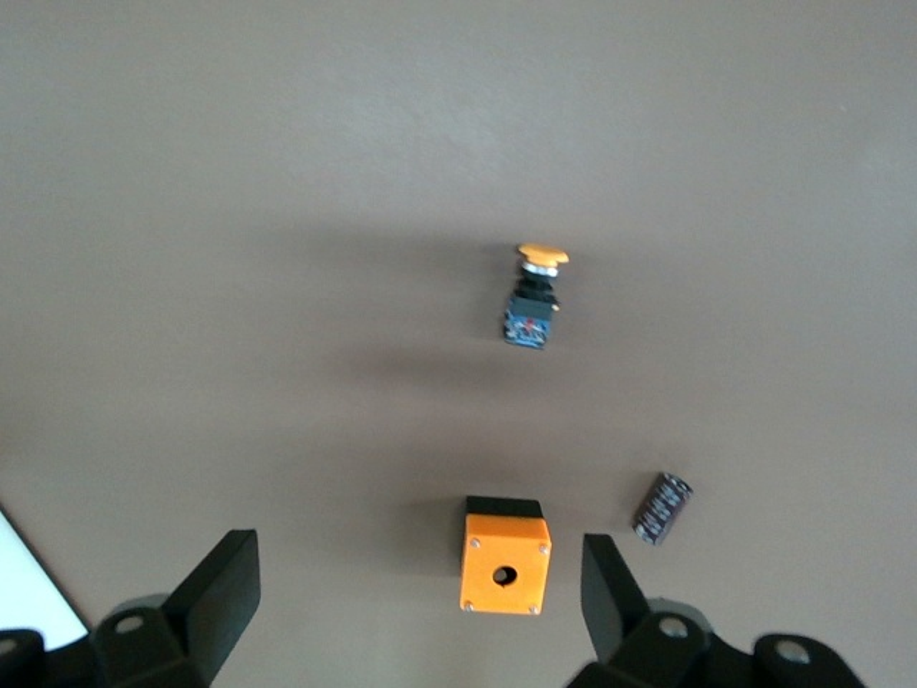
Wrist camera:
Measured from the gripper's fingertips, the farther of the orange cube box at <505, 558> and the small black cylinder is the small black cylinder.
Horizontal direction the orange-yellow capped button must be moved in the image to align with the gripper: left.
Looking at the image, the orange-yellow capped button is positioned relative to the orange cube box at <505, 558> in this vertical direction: up.
